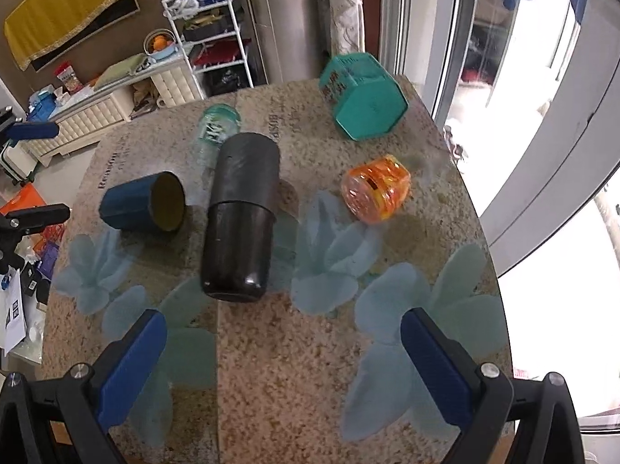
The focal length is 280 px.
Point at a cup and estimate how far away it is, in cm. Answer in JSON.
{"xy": [142, 204], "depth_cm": 29.2}
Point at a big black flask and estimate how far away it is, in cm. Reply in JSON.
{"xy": [240, 217], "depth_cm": 26.0}
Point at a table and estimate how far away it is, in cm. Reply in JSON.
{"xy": [306, 399], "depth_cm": 23.4}
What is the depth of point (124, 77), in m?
1.353
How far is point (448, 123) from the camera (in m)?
1.284
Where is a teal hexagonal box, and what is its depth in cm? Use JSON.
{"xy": [363, 101], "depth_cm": 31.5}
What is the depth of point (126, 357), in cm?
7.5
